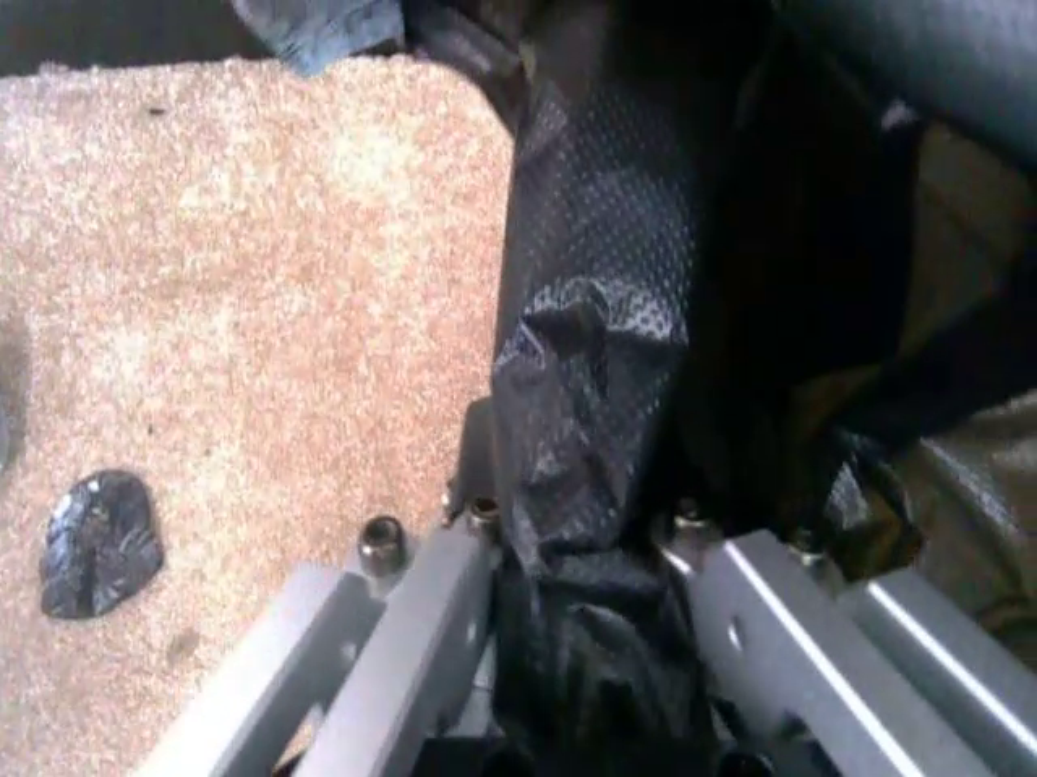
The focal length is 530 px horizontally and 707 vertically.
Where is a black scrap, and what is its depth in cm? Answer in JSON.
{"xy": [101, 543], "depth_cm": 29.2}
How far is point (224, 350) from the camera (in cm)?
31.2
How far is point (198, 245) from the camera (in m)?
0.32
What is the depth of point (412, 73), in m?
0.35
